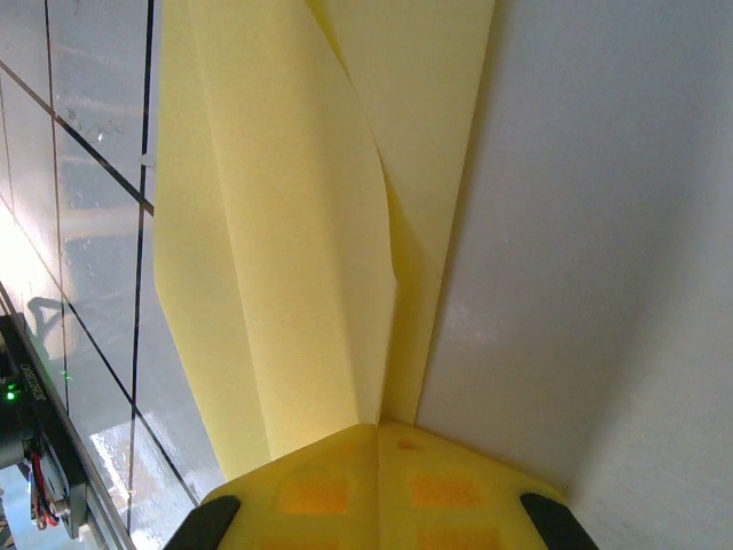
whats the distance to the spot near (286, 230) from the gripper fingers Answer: Roughly 4.9 cm.
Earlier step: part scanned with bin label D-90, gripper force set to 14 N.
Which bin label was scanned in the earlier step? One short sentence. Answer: The scanned bin label was D-90.
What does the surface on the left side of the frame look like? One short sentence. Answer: It's a shiny grey surface crossed by dark lines.
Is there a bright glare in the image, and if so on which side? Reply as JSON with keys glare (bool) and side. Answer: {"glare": true, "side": "left"}
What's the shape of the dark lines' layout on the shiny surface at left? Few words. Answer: straight, crossing lines
